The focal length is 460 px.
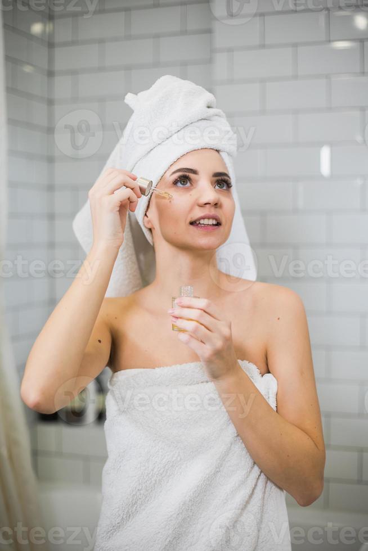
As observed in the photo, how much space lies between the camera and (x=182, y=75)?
57.0 inches

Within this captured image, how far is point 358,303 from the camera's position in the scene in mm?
1283

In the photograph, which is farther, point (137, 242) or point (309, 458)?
point (137, 242)

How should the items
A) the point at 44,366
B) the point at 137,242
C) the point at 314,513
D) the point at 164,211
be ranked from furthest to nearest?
the point at 314,513, the point at 137,242, the point at 164,211, the point at 44,366

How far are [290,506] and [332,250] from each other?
2.54 ft

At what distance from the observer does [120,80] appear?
1473mm

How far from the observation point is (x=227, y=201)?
91 cm

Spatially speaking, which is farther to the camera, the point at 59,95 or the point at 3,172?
the point at 59,95

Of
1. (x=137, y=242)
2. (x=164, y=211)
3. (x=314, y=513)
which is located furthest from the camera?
(x=314, y=513)

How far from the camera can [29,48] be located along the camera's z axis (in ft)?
4.53

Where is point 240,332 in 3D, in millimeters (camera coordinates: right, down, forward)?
(115, 116, 938)

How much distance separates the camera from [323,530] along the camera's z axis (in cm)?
132

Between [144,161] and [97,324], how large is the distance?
0.35m

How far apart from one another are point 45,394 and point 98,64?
110 cm

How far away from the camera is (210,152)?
3.00ft

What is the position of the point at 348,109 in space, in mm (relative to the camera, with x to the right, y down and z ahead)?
(446, -449, 1249)

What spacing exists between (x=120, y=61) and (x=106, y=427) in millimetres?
1110

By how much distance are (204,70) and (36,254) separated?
79 centimetres

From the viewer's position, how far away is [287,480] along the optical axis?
827mm

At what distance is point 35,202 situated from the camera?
1489mm

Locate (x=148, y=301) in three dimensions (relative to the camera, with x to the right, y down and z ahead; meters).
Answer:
(-0.08, 0.06, 1.01)

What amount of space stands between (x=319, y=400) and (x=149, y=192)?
2.71ft

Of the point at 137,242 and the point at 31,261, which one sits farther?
the point at 31,261
